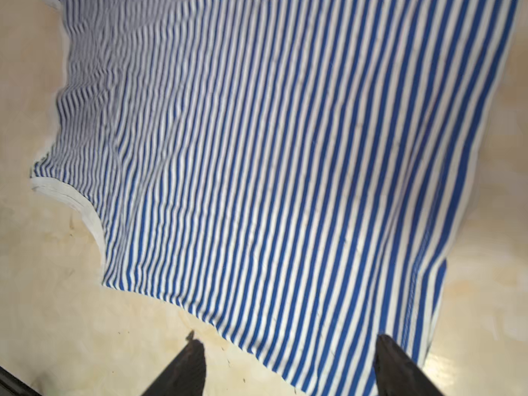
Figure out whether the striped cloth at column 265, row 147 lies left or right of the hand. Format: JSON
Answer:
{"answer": "left"}
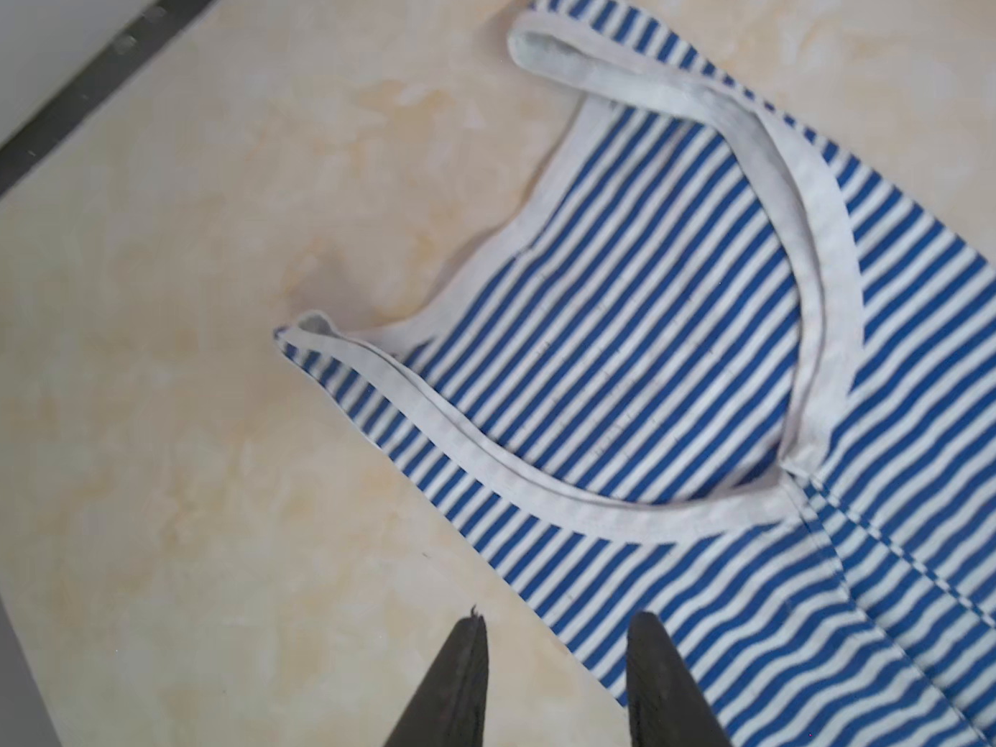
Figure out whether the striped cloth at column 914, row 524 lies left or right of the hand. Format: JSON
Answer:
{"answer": "right"}
